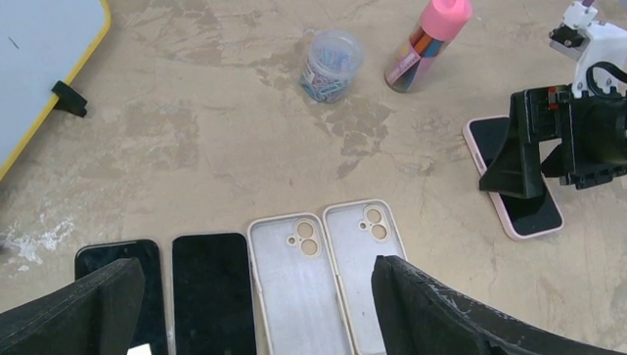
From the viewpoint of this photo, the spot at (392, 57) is 54.4 cm away.
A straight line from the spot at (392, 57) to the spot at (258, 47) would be 17.0 cm long.
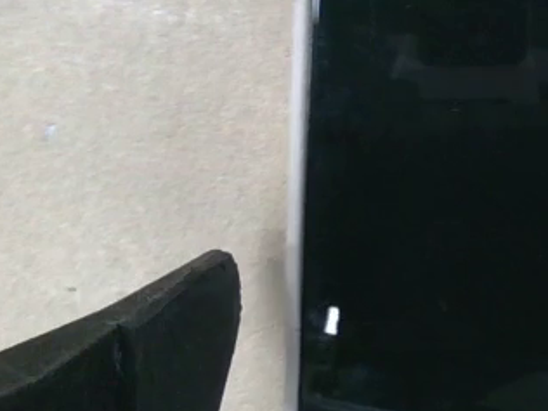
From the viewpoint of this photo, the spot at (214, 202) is 16.9 cm away.
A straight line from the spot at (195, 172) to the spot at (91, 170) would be 2.2 cm long.
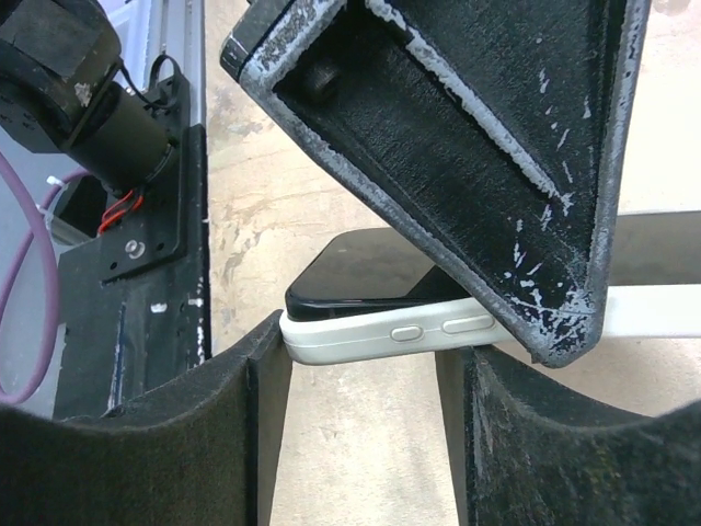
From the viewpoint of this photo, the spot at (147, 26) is 51.8 cm away.
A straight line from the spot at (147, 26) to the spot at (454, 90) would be 55.0 cm long.
